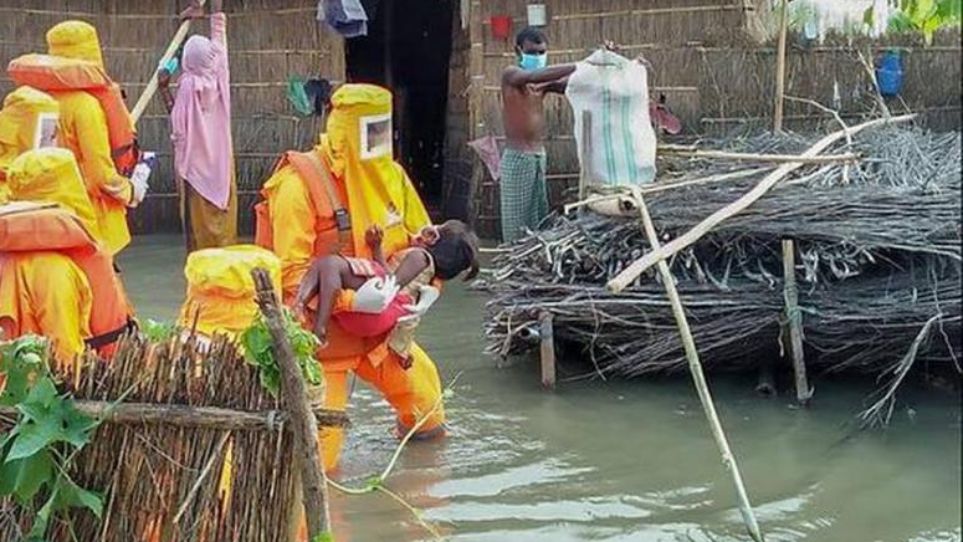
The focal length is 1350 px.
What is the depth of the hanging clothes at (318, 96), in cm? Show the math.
Endpoints: (320, 77), (320, 115)
Physical size ≈ 30.8 cm
Size in pixels = 115 − 77 = 38 px
Distance = focal length × physical size / size in pixels = 1350 × 30.8 / 38 = 1094.2 cm
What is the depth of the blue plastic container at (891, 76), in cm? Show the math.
Endpoints: (887, 49), (892, 98)
Physical size ≈ 37.2 cm
Size in pixels = √((892 − 887)² + (98 − 49)²) = 49 px
Distance = focal length × physical size / size in pixels = 1350 × 37.2 / 49 = 1024.9 cm
